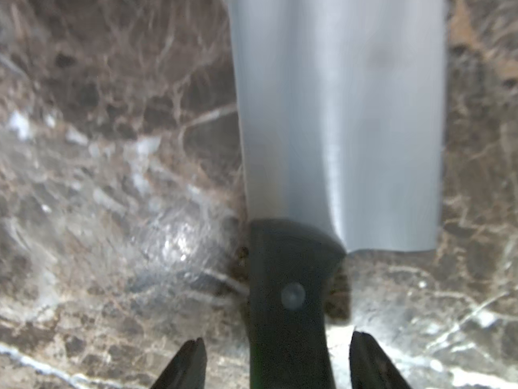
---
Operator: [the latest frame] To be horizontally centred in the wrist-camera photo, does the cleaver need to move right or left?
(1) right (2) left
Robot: (2)
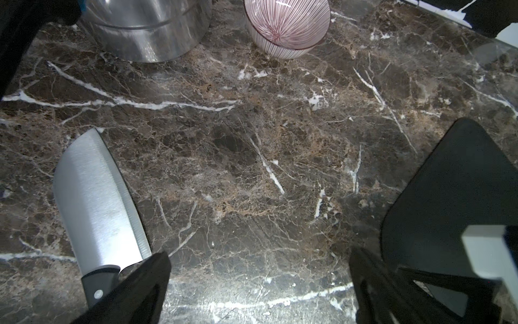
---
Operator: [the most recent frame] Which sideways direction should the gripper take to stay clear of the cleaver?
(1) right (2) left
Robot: (1)
